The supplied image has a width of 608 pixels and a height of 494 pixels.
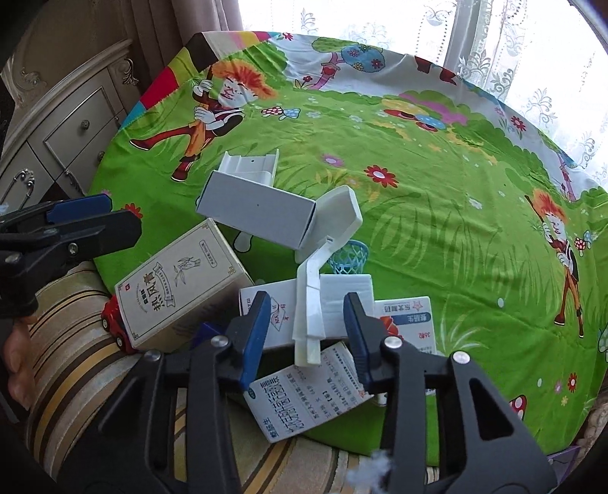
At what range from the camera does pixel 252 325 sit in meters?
0.088

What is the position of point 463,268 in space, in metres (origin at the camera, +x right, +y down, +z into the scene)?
(0.147, 0.031, 0.186)

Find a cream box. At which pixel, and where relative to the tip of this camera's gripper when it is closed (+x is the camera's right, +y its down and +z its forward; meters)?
[182,281], offset (-0.079, -0.008, 0.000)

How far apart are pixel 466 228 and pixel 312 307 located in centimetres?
19.6

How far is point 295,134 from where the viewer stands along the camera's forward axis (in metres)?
0.287

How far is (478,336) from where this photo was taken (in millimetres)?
152

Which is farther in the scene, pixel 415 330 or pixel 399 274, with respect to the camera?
pixel 399 274

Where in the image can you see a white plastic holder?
(247, 167)

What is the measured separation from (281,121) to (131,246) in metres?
0.277

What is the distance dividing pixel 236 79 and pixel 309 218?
1.089 ft

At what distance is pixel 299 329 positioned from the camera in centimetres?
11.5

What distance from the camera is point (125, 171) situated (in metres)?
0.216

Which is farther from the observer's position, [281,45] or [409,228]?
[281,45]

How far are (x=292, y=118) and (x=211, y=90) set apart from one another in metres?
0.147

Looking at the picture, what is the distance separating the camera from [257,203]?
0.511 ft

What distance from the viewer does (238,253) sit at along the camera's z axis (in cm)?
19.5

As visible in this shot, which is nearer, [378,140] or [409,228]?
[409,228]

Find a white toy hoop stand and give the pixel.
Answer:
(307, 315)

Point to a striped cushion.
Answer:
(94,361)

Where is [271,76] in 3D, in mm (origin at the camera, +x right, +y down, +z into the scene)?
(-70, -306, 369)

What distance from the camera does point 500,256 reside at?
191mm

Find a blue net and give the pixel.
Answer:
(349,258)

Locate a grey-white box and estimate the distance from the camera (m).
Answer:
(262,213), 0.155 m
